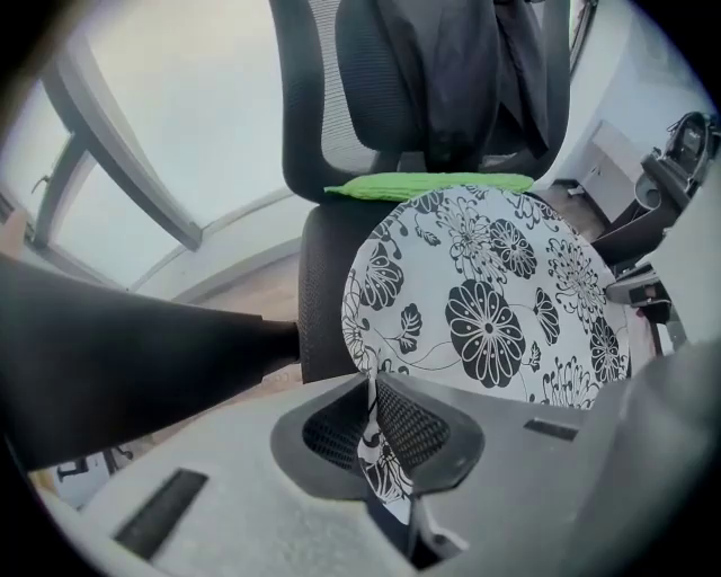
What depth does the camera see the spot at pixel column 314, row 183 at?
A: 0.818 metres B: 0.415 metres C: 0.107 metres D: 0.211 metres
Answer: D
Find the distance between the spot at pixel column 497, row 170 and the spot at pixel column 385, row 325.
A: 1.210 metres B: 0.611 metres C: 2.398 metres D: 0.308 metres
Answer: D
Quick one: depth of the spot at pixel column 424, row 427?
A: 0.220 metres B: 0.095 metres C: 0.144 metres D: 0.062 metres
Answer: D
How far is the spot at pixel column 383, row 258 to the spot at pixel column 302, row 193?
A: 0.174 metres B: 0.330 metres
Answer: A
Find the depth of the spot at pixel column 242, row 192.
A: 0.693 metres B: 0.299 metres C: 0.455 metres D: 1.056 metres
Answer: A
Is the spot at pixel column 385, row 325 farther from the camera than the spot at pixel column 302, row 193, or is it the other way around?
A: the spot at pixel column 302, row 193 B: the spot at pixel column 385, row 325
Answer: A
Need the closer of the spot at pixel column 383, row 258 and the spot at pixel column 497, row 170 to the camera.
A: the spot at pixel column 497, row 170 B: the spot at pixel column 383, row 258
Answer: B
